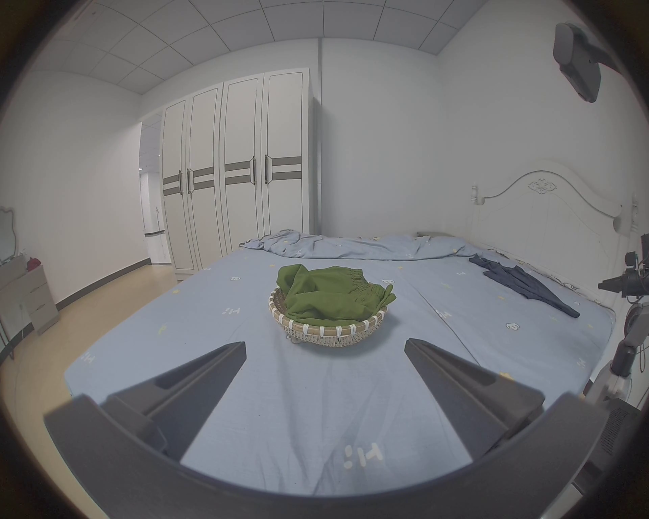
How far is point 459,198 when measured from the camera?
1532 mm

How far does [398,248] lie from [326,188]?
46.03 inches

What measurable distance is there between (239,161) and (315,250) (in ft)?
3.47

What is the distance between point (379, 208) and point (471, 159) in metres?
1.11

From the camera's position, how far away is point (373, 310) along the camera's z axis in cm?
34.5

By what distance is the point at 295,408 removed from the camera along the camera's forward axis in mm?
213

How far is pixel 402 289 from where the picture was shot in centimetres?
58.1

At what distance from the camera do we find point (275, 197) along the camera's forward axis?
1.37 meters

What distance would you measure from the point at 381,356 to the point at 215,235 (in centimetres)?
167.1

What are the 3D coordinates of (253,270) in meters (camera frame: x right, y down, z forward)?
(-0.322, 0.052, 0.762)

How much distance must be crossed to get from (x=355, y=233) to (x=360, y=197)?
409mm

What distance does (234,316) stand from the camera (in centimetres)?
42.8

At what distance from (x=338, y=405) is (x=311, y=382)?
0.06m

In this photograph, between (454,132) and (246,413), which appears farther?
(454,132)

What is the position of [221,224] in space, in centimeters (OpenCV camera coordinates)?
(-93.5, -32.2, 144.0)

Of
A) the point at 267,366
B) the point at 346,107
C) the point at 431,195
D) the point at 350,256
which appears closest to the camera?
the point at 267,366

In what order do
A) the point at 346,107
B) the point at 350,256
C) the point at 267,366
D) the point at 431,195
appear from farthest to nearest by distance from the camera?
the point at 431,195 → the point at 346,107 → the point at 350,256 → the point at 267,366

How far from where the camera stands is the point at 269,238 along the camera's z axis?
111.3 cm

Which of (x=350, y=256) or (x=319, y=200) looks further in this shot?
(x=319, y=200)

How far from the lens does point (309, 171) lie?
4.362 feet

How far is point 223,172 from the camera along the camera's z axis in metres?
1.29

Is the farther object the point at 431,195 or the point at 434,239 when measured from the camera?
the point at 431,195

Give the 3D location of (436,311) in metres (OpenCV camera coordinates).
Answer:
(0.332, 0.152, 0.449)
